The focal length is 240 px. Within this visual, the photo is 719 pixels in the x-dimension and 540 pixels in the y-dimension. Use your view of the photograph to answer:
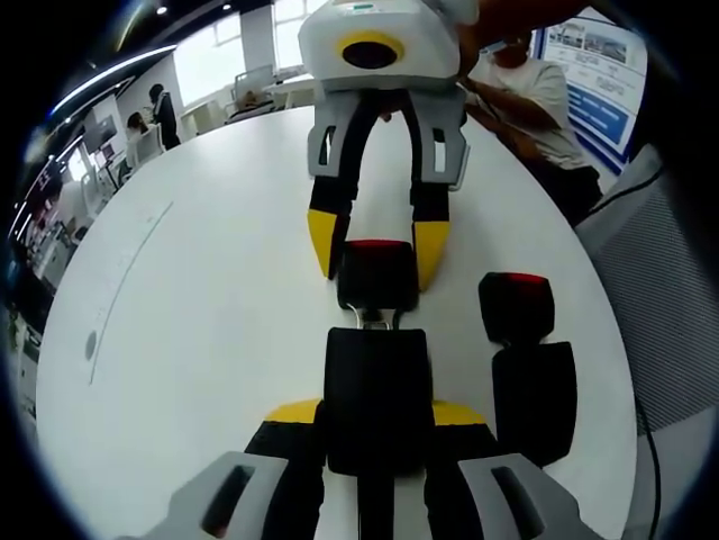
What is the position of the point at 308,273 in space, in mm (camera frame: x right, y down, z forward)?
(-48, -12, 174)

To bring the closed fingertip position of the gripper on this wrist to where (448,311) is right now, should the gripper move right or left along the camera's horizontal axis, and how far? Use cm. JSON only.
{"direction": "right", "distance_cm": 4.9}

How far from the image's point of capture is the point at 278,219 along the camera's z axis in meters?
0.211

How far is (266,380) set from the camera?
0.424ft

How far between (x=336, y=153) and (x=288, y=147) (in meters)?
0.263

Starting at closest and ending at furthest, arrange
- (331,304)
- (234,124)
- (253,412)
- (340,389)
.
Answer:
1. (340,389)
2. (253,412)
3. (331,304)
4. (234,124)

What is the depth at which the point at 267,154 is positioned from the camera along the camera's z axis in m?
0.309

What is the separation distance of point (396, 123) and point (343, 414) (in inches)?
18.82

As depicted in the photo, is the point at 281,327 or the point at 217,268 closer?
the point at 281,327

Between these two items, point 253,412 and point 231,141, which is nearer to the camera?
point 253,412

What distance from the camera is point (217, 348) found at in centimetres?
14.0

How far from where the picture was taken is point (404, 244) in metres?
0.157

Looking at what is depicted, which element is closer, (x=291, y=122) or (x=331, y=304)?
(x=331, y=304)

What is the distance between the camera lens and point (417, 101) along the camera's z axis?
0.343 ft

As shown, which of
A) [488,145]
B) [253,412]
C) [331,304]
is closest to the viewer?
[253,412]

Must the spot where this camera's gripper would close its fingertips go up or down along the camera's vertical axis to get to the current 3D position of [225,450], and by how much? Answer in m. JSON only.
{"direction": "down", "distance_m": 0.041}

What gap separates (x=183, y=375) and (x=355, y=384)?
135mm

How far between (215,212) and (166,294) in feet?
0.380

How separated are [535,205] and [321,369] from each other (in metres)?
0.300

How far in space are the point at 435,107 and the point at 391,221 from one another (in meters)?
0.113

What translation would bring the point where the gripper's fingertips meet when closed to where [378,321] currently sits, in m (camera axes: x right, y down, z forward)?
(0.000, -0.039, 0.033)

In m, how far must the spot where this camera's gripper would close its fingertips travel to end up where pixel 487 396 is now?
0.068

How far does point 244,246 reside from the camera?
193 mm

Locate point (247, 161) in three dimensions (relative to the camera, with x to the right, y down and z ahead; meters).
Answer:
(-0.198, -0.204, 0.303)

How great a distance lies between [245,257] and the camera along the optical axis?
0.608ft

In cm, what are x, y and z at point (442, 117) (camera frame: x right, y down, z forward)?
(4.0, -9.9, 10.6)

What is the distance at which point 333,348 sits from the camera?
109 millimetres
